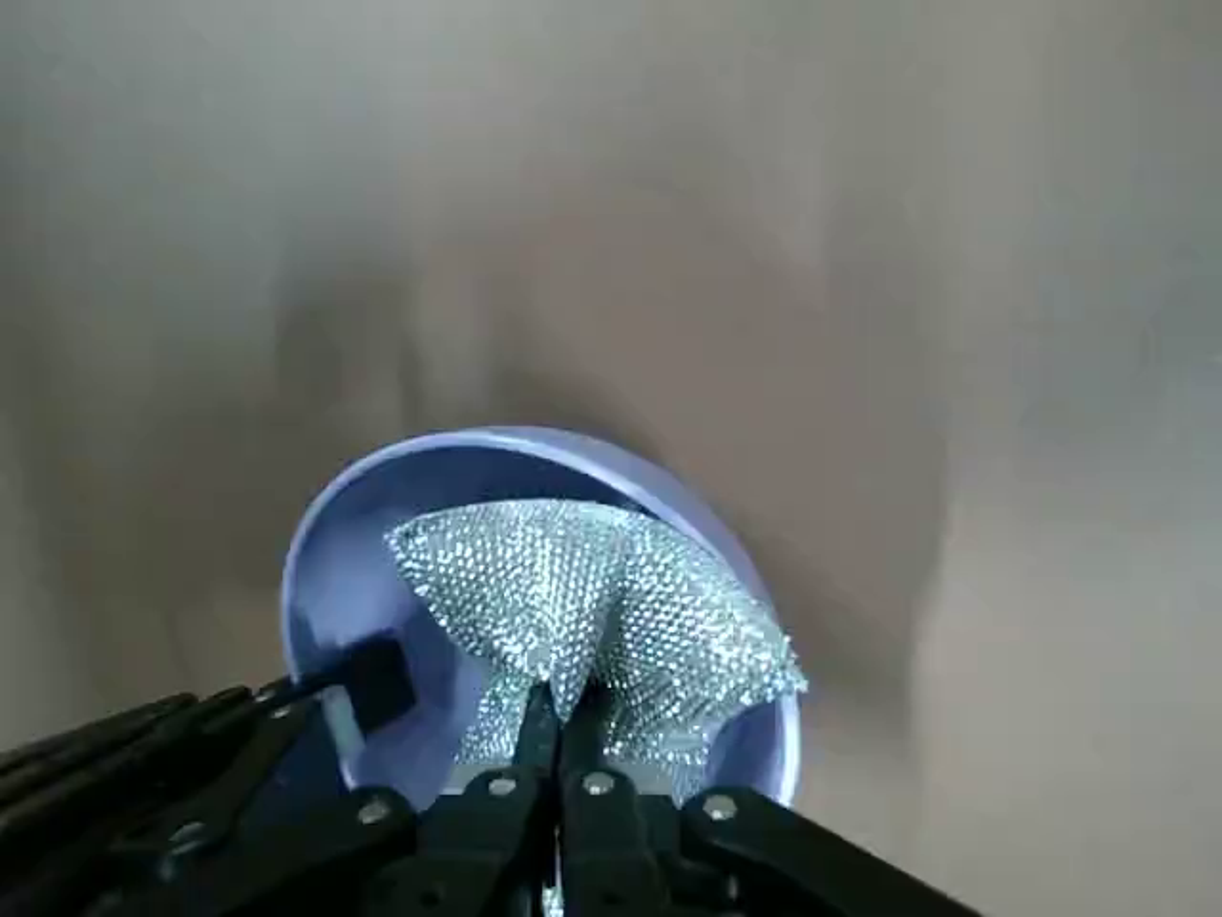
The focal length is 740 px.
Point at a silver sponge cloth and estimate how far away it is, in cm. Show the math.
Position in the image: (569, 593)
Opposite edges: (434, 616), (805, 680)
Size in the image = sqrt((805 - 434)^2 + (680 - 616)^2) = 376 px
Physical size ≈ 7.6 cm
Depth = focal length * physical size / size in the image = 740 * 7.6 / 376 = 15.0 cm
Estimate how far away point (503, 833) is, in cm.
9.7
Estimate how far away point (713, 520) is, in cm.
17.4
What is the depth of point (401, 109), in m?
0.213
